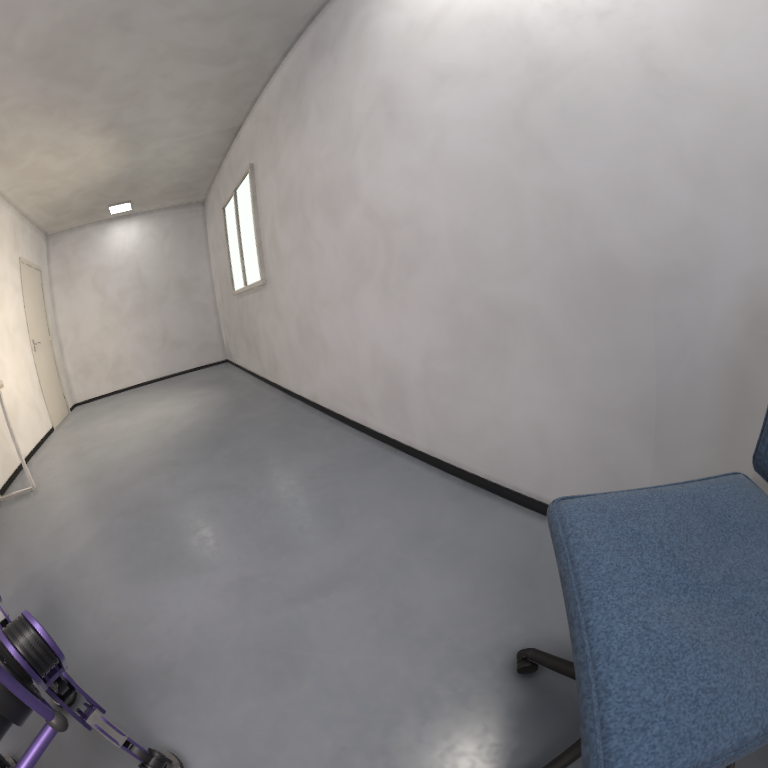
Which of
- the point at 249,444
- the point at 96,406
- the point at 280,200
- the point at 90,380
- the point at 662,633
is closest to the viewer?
the point at 662,633

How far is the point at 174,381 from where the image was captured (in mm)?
4244

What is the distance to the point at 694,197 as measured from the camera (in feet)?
1.523

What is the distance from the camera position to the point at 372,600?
0.831 m

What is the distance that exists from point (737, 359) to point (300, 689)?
4.069ft

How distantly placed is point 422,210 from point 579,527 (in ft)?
3.706

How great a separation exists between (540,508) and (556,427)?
0.317 metres

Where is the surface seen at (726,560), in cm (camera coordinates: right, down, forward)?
(43.6, 22.4, 24.2)

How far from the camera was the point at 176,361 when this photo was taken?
4.590 m

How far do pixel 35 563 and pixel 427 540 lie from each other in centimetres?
172.9

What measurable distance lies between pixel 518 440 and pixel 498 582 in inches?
18.64

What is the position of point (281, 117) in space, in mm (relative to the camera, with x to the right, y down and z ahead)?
(-701, -1824, 1810)

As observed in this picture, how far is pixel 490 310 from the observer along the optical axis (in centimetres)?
105.5

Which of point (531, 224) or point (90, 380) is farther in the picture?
point (90, 380)

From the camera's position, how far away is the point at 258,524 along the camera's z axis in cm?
121.1

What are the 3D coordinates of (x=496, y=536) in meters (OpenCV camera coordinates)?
(0.366, 0.495, 1.012)

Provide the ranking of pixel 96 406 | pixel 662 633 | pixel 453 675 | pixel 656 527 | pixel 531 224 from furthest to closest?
pixel 96 406 > pixel 531 224 > pixel 453 675 > pixel 656 527 > pixel 662 633

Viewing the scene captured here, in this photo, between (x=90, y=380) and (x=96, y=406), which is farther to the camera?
(x=90, y=380)

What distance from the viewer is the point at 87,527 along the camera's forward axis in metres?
1.131

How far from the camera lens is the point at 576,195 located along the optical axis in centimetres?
70.6

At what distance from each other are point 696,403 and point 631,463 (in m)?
0.257

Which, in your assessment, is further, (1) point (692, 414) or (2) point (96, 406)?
(2) point (96, 406)

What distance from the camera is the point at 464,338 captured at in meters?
1.178
